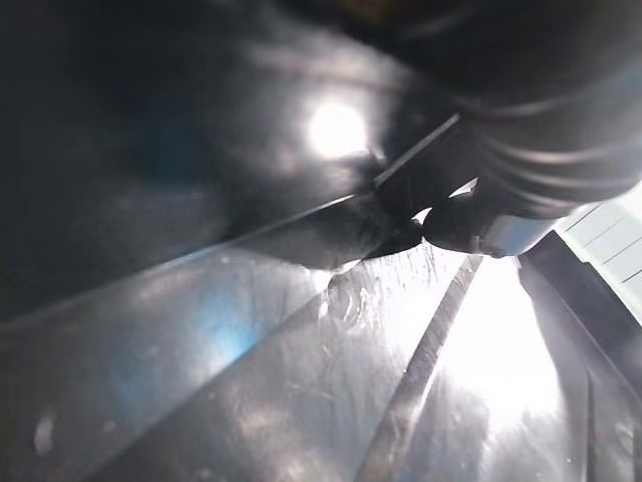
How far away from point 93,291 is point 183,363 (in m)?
0.026

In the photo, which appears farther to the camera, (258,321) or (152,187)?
(258,321)

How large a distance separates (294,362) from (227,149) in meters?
0.058

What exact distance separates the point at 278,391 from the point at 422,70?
0.084 m

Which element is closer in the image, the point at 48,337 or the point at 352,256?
the point at 48,337

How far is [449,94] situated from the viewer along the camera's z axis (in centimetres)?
6.2

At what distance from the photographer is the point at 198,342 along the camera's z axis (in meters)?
0.073

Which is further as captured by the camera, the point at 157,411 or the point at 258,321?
the point at 258,321

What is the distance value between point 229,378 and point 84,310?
0.035 m

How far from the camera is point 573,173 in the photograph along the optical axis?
0.062m

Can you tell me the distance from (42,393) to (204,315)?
0.032 m

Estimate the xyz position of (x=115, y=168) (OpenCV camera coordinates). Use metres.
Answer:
(-0.037, -0.014, 0.052)

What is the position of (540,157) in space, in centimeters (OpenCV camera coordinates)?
(4.5, -2.0, 6.5)

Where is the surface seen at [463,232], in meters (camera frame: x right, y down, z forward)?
(0.043, -0.006, 0.098)

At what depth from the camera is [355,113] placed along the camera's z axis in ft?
0.239

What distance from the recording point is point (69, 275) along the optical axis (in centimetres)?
6.3

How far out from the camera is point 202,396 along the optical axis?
67mm

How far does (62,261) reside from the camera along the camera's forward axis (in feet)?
0.197

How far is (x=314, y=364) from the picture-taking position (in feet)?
0.286

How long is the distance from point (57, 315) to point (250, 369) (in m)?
0.042

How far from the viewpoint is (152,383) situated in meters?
0.065
